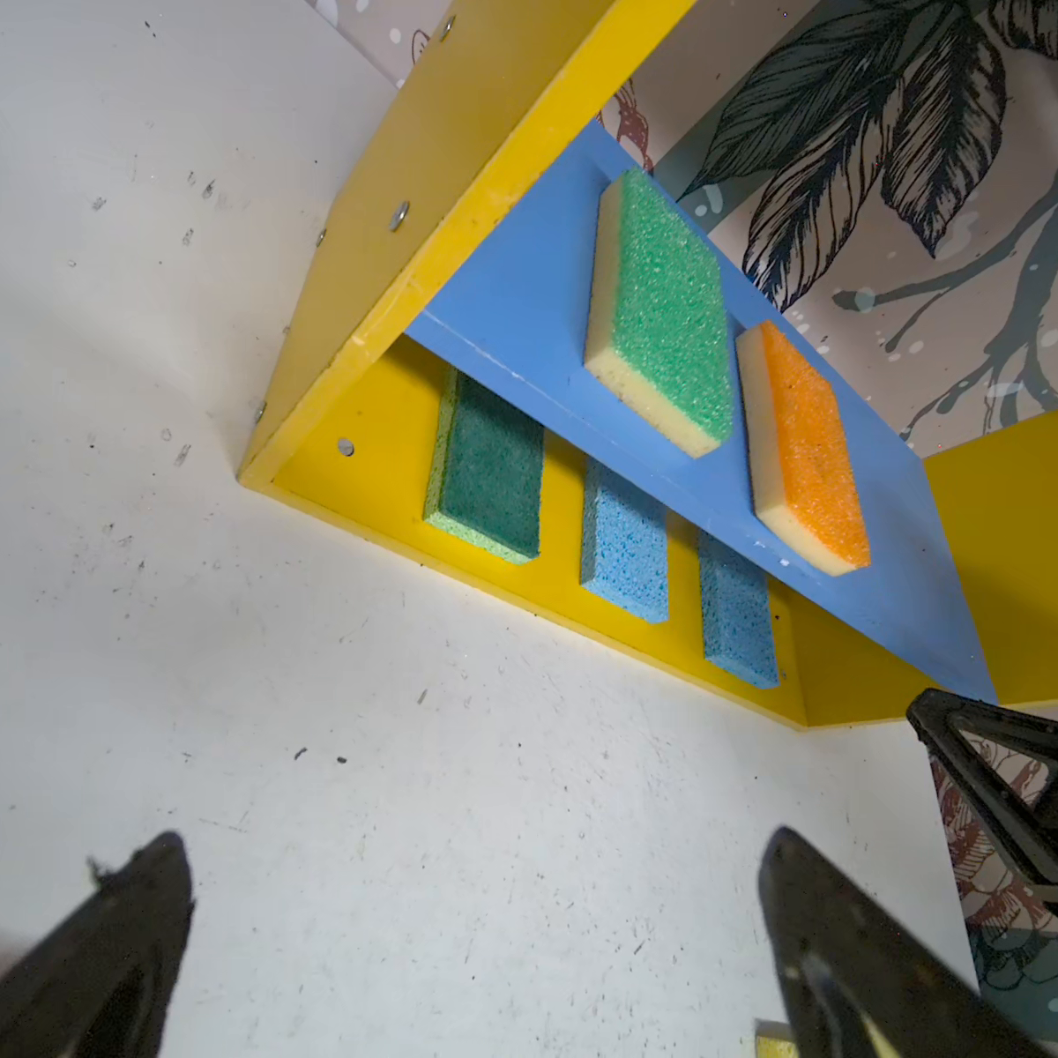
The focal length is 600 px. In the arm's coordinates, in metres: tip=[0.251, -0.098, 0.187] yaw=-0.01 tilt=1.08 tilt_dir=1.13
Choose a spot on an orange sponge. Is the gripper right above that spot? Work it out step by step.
Orange sponge: pixel (808, 509)
Going straight down, the gripper lands at: (167, 850)
Gap right in the picture: about 0.206 m
Gap up in the picture: about 0.127 m
Picture right, in the arm's axes = (cos(yaw), sin(yaw)) = (cos(-0.01), sin(-0.01)) = (1.000, -0.010)
Picture up, in the arm's axes = (-sin(yaw), cos(yaw)) = (0.010, 1.000)
Move = gap right * picture right + gap up * picture up = 0.206 * (1.000, -0.010) + 0.127 * (0.010, 1.000) = (0.207, 0.125) m
Target = tip + move = (0.251, -0.098) + (0.207, 0.125) = (0.458, 0.027) m
Distance to move = sqrt(0.207^2 + 0.125^2) = 0.242 m
Lined up (within 0.02 m)? 0.242 >= 0.02, so no
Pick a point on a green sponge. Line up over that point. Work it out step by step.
Green sponge: pixel (490, 443)
Going straight down, the gripper lands at: (167, 850)
Gap right in the picture: about 0.129 m
Gap up in the picture: about 0.199 m
Picture right, in the arm's axes = (cos(yaw), sin(yaw)) = (cos(-0.01), sin(-0.01)) = (1.000, -0.010)
Picture up, in the arm's axes = (-sin(yaw), cos(yaw)) = (0.010, 1.000)
Move = gap right * picture right + gap up * picture up = 0.129 * (1.000, -0.010) + 0.199 * (0.010, 1.000) = (0.131, 0.198) m
Target = tip + move = (0.251, -0.098) + (0.131, 0.198) = (0.382, 0.100) m
Distance to move = sqrt(0.131^2 + 0.198^2) = 0.237 m
Lined up to begin with (within 0.02 m)? 0.237 >= 0.02, so no
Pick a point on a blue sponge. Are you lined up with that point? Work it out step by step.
Blue sponge: pixel (626, 570)
Going straight down, the gripper lands at: (167, 850)
Gap right in the picture: about 0.251 m
Gap up in the picture: about 0.154 m
Picture right, in the arm's axes = (cos(yaw), sin(yaw)) = (cos(-0.01), sin(-0.01)) = (1.000, -0.010)
Picture up, in the arm's axes = (-sin(yaw), cos(yaw)) = (0.010, 1.000)
Move = gap right * picture right + gap up * picture up = 0.251 * (1.000, -0.010) + 0.154 * (0.010, 1.000) = (0.253, 0.151) m
Target = tip + move = (0.251, -0.098) + (0.253, 0.151) = (0.504, 0.053) m
Distance to move = sqrt(0.253^2 + 0.151^2) = 0.295 m
Lined up (within 0.02 m)? 0.295 >= 0.02, so no
